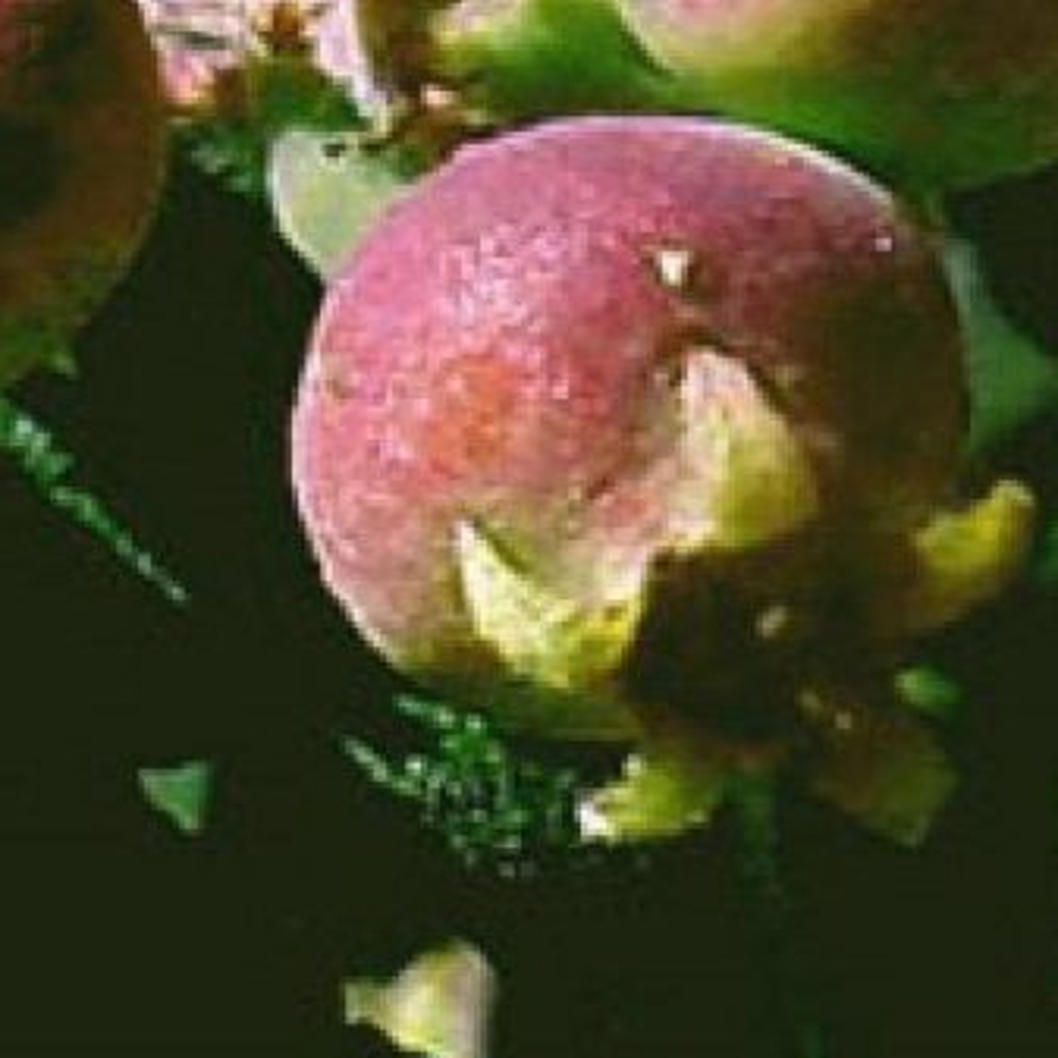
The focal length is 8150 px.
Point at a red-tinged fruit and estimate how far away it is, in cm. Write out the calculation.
Location: (657, 459)
Edges: (394, 202), (946, 767)
Size in the image = √((946 - 394)² + (767 - 202)²) = 790 px
Real size ≈ 1.1 cm
Depth = focal length × real size / size in the image = 8150 × 1.1 / 790 = 11.3 cm
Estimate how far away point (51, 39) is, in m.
0.113
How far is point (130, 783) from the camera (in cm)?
12.7
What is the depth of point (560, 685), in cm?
10.9
